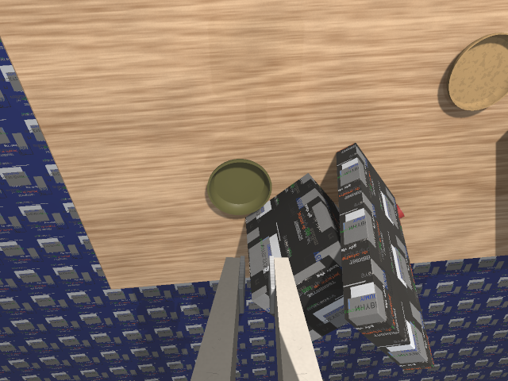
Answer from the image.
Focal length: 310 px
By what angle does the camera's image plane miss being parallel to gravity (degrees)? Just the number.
57
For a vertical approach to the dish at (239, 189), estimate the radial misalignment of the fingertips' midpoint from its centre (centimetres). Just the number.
6.7
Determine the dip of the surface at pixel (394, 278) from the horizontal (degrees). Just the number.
73
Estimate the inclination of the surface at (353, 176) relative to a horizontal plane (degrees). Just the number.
90
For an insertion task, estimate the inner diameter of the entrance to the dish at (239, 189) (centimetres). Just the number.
5.2
